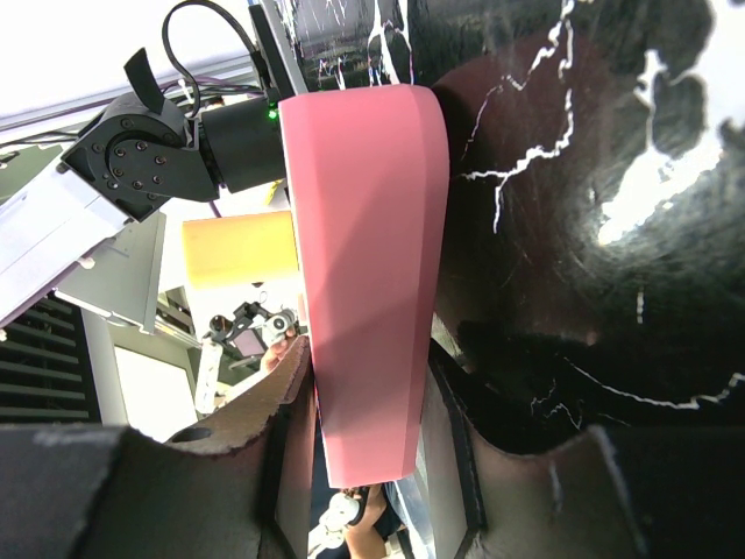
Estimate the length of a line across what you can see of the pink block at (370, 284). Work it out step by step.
Physical size ~ 2.8 cm
Opposite edges: (307, 293), (437, 276)
Size in the image = sqrt((437 - 307)**2 + (293 - 276)**2) = 131 px
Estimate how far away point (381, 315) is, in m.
0.10
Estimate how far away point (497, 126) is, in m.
0.07
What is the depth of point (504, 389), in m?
0.11
